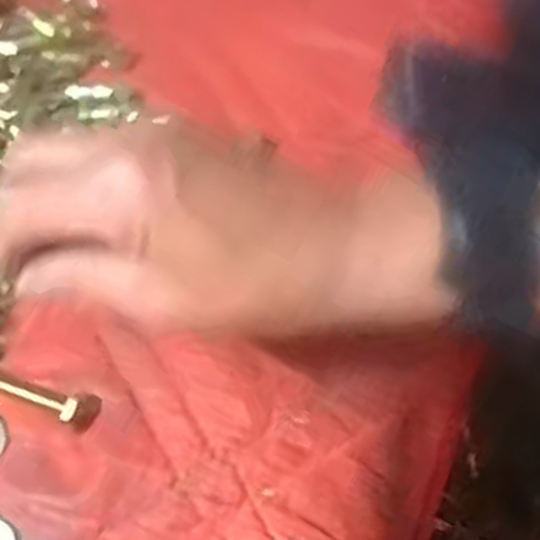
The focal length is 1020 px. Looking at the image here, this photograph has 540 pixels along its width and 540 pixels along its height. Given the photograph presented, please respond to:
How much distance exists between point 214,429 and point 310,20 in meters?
0.209

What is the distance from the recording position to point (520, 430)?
0.760 meters

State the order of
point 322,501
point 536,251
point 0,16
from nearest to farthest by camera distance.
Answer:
point 536,251 < point 322,501 < point 0,16

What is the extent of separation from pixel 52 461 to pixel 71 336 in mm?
50

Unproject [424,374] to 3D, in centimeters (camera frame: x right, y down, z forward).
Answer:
(6.3, 4.2, 41.3)

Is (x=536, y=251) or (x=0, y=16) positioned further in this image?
(x=0, y=16)

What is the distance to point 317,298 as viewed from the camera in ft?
1.067

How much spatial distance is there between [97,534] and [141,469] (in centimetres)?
2.8

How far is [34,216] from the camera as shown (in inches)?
13.10

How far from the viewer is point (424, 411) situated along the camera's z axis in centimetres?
41.0

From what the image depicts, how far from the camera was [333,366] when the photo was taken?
0.397 meters

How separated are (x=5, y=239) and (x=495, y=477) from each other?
0.507 m

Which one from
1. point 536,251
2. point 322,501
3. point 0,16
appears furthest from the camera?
point 0,16

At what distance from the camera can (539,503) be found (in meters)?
0.741

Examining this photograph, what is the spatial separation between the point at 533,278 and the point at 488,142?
0.047 meters

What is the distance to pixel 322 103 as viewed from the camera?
1.515ft

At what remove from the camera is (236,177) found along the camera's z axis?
0.334 meters

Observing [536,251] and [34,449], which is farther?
[34,449]

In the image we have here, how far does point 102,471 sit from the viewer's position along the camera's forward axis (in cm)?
38.3

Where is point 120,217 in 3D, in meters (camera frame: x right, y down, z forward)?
(-0.047, -0.016, 0.321)

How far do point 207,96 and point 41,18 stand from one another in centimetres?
9.5

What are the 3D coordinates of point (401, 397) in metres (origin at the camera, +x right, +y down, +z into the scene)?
(0.052, 0.050, 0.402)
